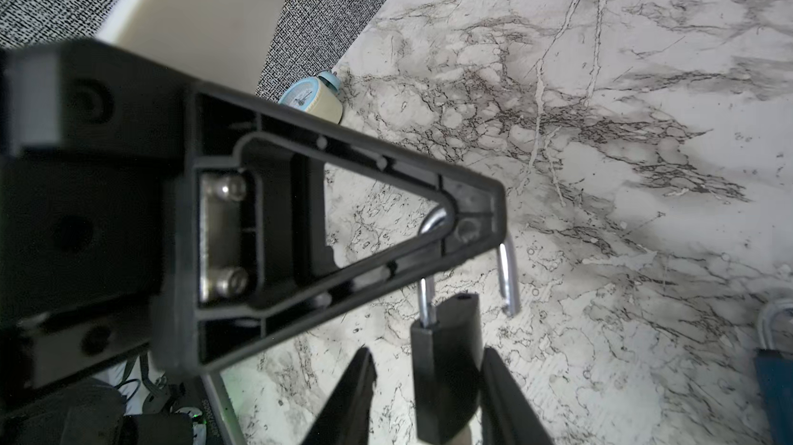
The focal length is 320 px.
**Question:** Would a small pan to the left move the silver shackle at <785, 305> closer to the edge of the picture?
**Answer:** Yes.

**Question:** Suppose an object were set at the exact midpoint of the silver shackle at <785, 305> and the padlock at <452, 353>. Would it show up right of the silver shackle at <785, 305> in the image?
**Answer:** No.

**Question:** With one ping from a sonar on the camera, would it pick up the echo off the silver shackle at <785, 305> before the one off the padlock at <452, 353>?
**Answer:** No.

**Question:** Does the padlock at <452, 353> fail to be farther from the camera than the silver shackle at <785, 305>?
**Answer:** Yes.

